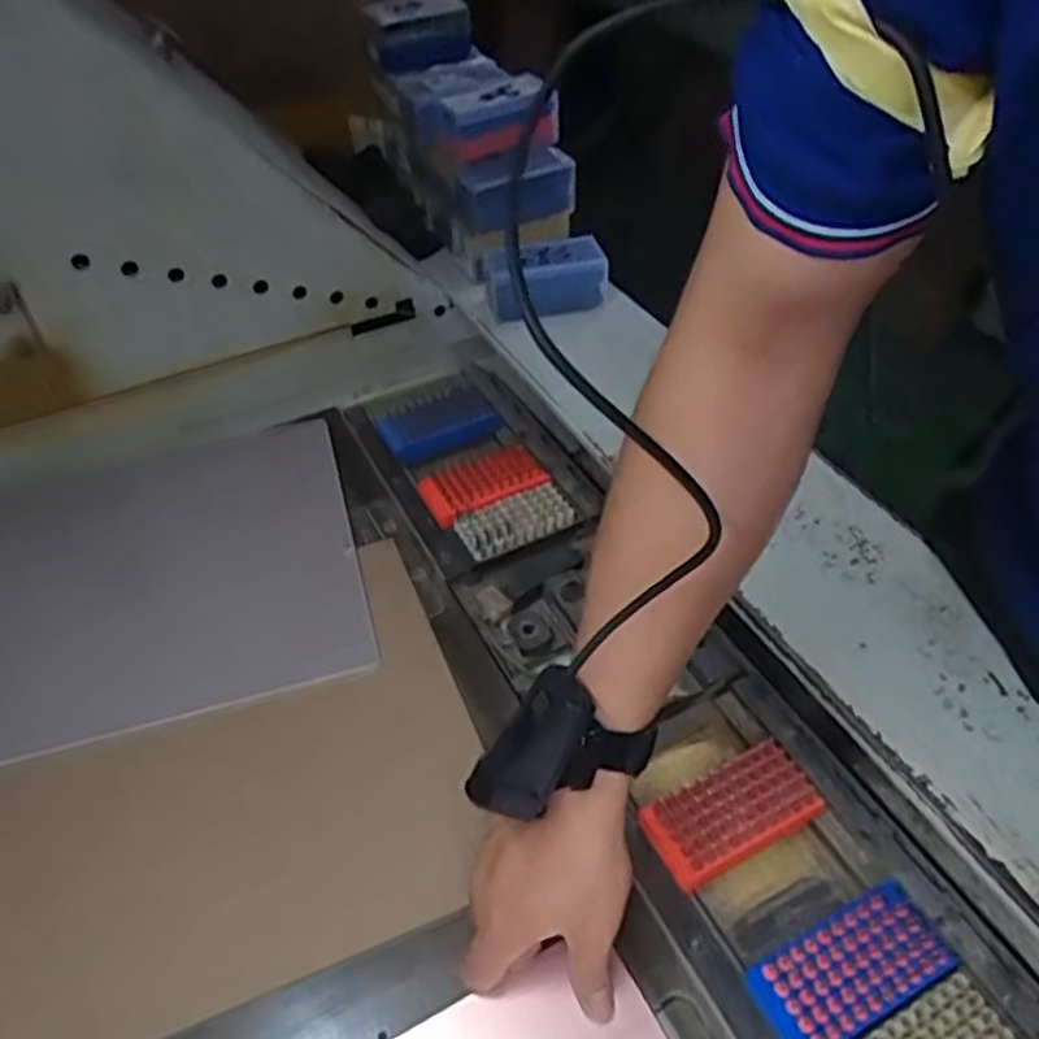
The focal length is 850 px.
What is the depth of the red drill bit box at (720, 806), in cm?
55.4
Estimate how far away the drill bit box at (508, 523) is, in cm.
75.5
